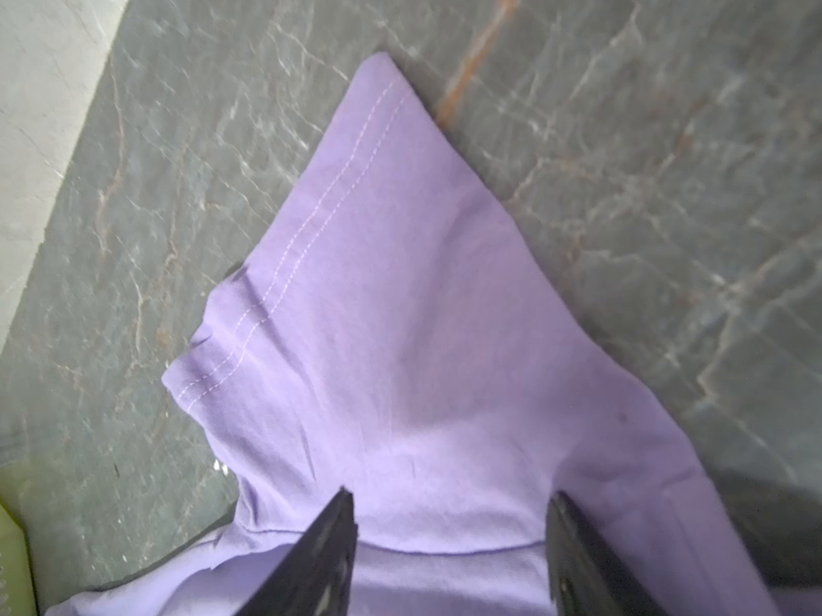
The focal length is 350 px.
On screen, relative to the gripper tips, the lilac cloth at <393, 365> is higher.
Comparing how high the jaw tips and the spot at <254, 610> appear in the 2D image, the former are higher.
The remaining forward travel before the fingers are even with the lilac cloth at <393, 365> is 3 centimetres.
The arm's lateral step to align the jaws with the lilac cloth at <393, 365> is 2 centimetres to the left.
